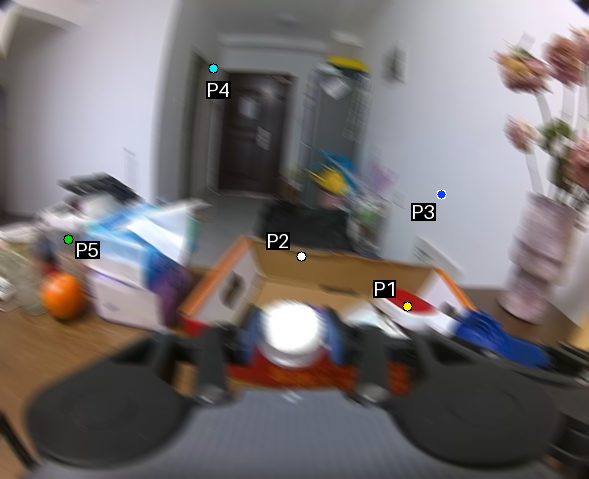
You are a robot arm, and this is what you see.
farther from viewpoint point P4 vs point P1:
Point P4.
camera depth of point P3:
48.0in.
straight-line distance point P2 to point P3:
43.4in.
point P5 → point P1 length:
19.1in.
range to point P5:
11.7in.
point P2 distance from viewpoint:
17.5in.
